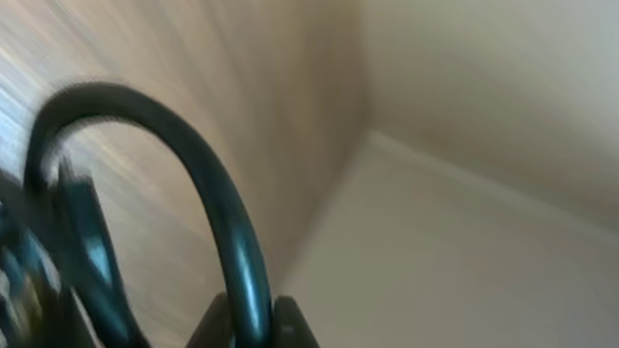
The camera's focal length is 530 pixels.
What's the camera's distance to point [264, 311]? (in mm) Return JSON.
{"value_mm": 84}

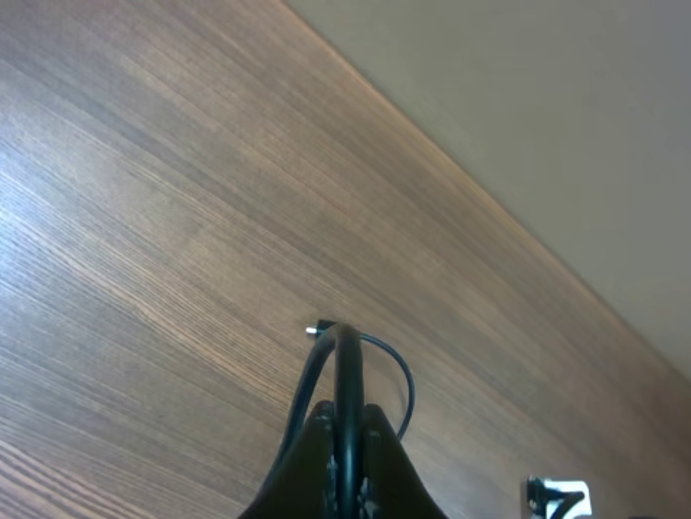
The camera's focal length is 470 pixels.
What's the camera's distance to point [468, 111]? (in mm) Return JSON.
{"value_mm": 548}

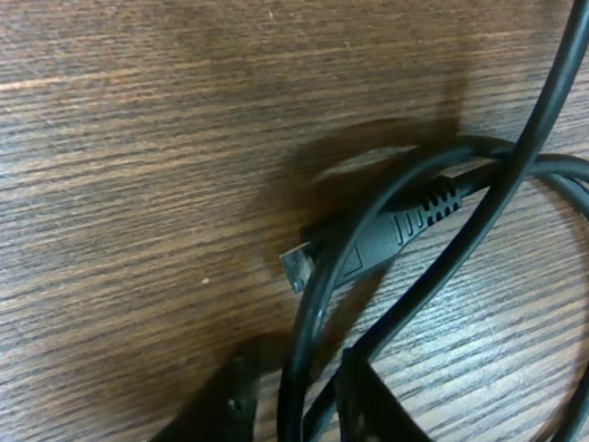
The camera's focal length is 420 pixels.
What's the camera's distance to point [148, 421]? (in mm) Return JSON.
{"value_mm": 93}

